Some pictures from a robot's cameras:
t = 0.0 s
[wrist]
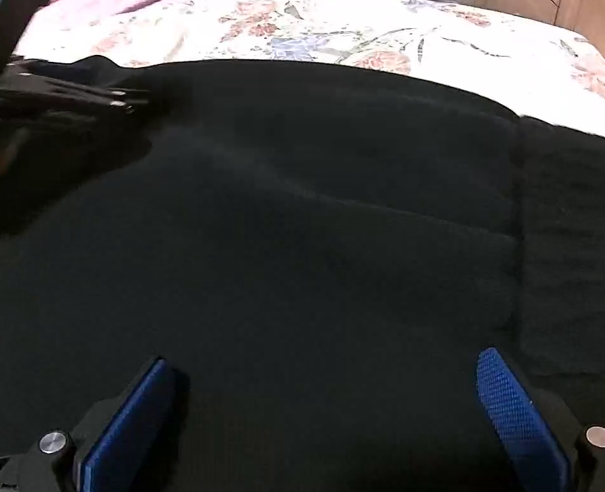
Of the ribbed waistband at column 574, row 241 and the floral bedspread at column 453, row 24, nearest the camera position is the ribbed waistband.
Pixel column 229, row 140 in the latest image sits 7.3 inches from the camera.
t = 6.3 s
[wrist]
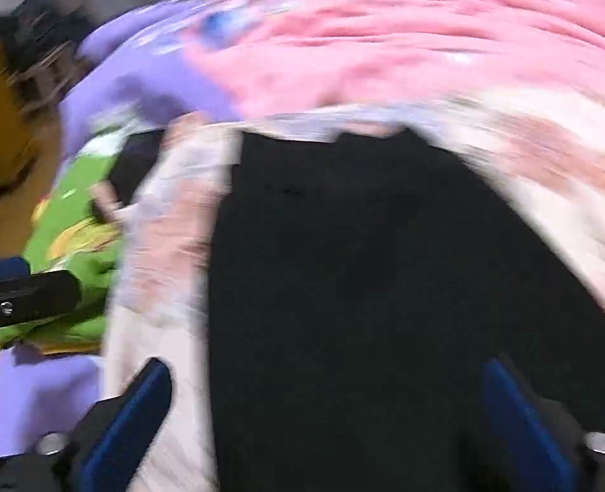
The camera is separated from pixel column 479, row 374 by 6.1 inches.
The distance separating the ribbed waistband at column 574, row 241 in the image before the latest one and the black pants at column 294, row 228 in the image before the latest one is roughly 4.1 inches.
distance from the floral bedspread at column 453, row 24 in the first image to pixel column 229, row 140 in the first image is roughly 11.2 inches
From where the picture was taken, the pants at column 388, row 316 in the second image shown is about 6.9 inches away.
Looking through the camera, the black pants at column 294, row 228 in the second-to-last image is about 5.6 inches away.
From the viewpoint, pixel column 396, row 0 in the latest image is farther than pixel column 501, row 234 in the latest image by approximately 21.3 inches.
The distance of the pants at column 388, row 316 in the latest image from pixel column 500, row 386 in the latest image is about 3.2 inches.
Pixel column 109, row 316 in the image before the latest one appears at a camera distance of 5.3 inches.
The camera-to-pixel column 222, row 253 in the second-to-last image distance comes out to 5.6 inches.
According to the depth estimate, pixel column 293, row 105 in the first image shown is 7.3 inches from the camera.
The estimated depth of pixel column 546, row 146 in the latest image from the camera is 11.3 inches.
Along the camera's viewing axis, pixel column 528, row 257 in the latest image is 7.3 inches out.
